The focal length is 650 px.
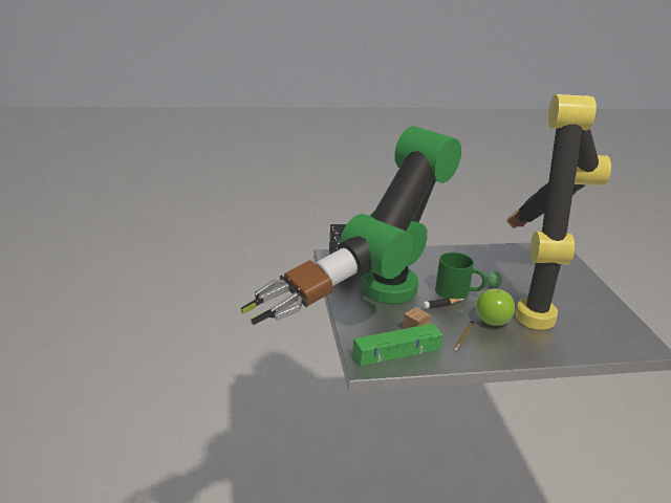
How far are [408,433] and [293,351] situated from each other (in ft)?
2.04

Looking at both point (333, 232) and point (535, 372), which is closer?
point (535, 372)

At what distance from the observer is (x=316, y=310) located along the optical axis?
2948mm

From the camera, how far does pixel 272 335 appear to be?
276.3 cm

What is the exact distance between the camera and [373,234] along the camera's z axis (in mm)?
1299

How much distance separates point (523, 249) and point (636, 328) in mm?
398

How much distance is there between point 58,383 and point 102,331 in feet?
1.11

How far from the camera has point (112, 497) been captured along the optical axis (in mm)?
1992

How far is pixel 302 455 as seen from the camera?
85.82 inches

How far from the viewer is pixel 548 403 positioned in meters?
2.47

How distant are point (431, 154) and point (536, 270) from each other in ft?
1.12

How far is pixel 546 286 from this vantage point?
1411mm

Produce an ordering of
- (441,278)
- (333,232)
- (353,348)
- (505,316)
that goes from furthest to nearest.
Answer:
(333,232) > (441,278) > (505,316) > (353,348)

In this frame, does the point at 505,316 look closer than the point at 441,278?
Yes

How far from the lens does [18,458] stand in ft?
6.92

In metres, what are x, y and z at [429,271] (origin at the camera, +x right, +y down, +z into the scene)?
(0.240, 0.052, 1.653)

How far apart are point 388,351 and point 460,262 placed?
374 millimetres

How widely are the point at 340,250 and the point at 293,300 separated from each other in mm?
144

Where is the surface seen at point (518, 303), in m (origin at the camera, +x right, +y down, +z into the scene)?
(0.419, 0.119, 1.481)

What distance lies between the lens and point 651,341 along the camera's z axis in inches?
56.36

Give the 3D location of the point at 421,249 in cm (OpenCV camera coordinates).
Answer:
(20.1, -0.4, 150.4)

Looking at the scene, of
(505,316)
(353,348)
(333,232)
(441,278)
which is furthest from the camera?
(333,232)
